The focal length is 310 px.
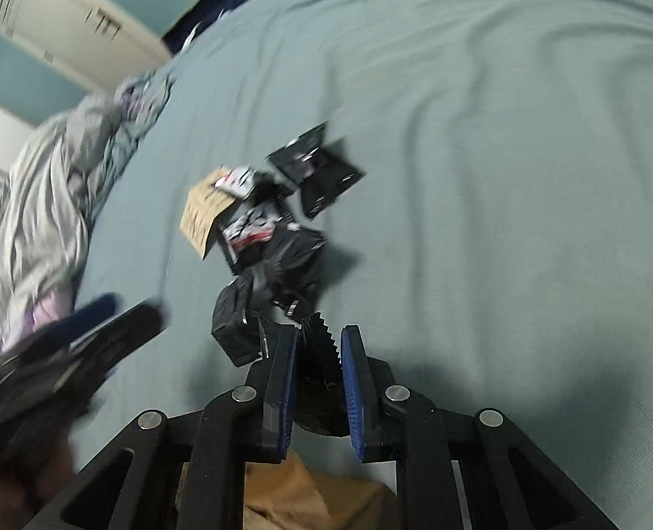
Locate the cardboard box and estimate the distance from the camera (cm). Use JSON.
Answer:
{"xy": [319, 509], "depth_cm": 11.8}

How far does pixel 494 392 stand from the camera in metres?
0.148

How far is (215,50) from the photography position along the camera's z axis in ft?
1.756

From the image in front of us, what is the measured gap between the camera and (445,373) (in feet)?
0.545

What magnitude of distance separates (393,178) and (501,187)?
80 millimetres

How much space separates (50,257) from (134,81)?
747 mm

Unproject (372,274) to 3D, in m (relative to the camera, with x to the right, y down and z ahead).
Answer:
(0.031, 0.006, 0.209)

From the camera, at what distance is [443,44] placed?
23.2cm

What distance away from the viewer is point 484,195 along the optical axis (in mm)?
183

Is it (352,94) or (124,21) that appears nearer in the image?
(352,94)

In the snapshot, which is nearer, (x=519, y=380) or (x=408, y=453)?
(x=408, y=453)

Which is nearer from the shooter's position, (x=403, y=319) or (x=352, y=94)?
(x=403, y=319)

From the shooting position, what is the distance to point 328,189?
0.240 m

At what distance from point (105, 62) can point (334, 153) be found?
8.398 feet

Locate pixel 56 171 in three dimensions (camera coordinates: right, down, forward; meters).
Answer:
(-0.663, -0.225, 0.525)

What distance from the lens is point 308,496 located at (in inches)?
4.85

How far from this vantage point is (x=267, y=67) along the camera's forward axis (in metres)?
0.372

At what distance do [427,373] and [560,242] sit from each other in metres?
0.114
